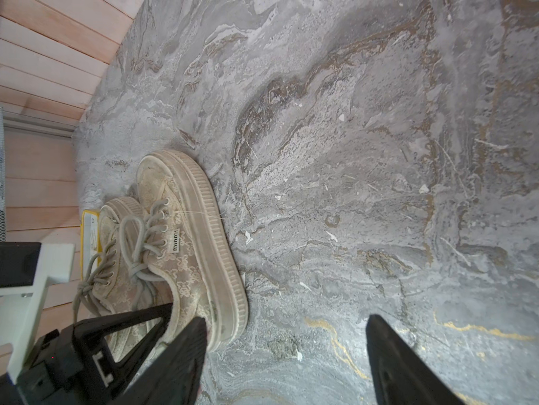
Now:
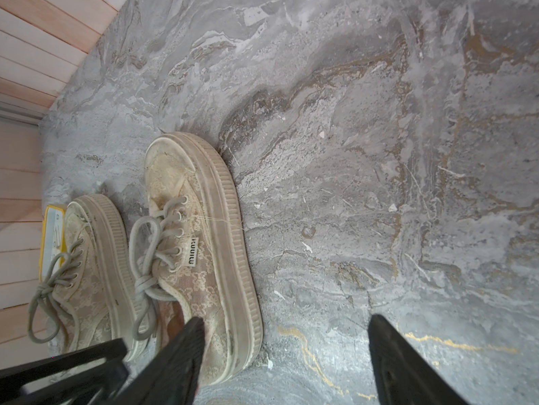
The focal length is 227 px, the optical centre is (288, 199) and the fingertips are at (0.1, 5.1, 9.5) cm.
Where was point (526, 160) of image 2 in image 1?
out of view
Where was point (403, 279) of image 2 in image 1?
[439, 265]
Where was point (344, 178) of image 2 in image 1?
[368, 161]
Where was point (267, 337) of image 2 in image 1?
[295, 329]
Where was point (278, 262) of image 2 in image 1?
[302, 253]
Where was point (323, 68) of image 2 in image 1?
[339, 47]
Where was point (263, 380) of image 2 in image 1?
[293, 372]
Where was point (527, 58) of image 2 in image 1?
out of view
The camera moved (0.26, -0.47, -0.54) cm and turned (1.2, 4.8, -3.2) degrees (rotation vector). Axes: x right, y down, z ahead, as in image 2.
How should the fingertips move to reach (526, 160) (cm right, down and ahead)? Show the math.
Same point in image 1: out of view, so can't triangulate
Estimated depth ≈ 14.6 cm
Right of the camera = (x - centre x) * depth / focal length = (526 - 288) * 14.6 / 227 = 15.3 cm
Down from the camera = (y - centre y) * depth / focal length = (160 - 199) * 14.6 / 227 = -2.5 cm
Offset = (right, down, depth) - fingertips = (15.3, -2.5, 14.6) - (0.1, 5.1, 9.5) = (15.2, -7.6, 5.1) cm
Between the fingers? no
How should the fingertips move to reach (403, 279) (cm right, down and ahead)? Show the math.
Same point in image 1: (439, 265)
Lens distortion: small
Without the rotation = (439, 265) rotated by (-1.2, -4.8, 3.2) degrees = (410, 274)
Parallax in x = 410 - 403 = 7 px, too small to triangulate
Estimated depth ≈ 17.6 cm
Right of the camera ≈ 9.0 cm
Down from the camera ≈ 5.8 cm
Offset = (right, down, depth) - fingertips = (9.0, 5.8, 17.6) - (0.1, 5.1, 9.5) = (8.9, 0.7, 8.1) cm
Between the fingers? no
